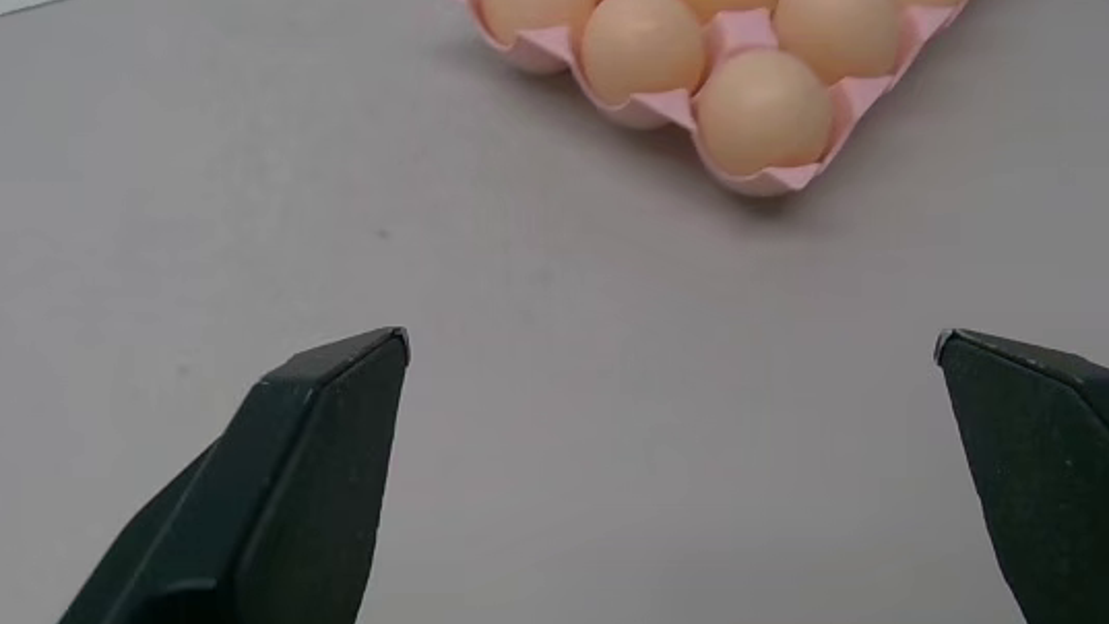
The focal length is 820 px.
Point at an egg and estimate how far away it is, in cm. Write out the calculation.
Pixel: (765, 106)
Edge pixels: (699, 121), (829, 99)
Size in the image = sqrt((829 - 699)**2 + (121 - 99)**2) = 132 px
True size ~ 3.7 cm
Depth = focal length * true size / size in the image = 820 * 3.7 / 132 = 23.0 cm
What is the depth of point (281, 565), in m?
0.065
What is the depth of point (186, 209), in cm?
23.6
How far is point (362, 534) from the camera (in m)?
0.085
